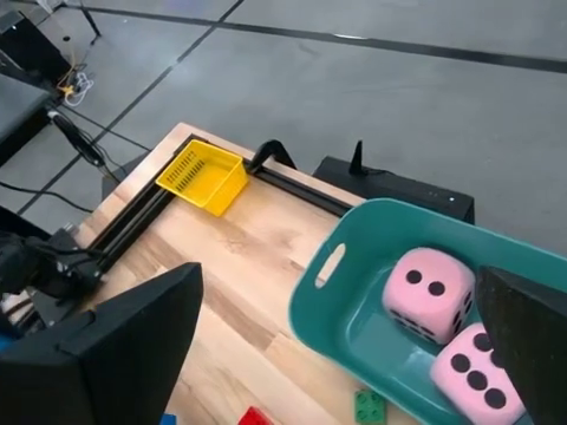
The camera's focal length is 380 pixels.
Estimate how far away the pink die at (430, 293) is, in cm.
39.4
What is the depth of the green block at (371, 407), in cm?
41.7
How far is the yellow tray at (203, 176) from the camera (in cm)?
74.7
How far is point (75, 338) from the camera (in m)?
0.063
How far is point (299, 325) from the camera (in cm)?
40.8
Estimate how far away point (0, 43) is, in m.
3.237
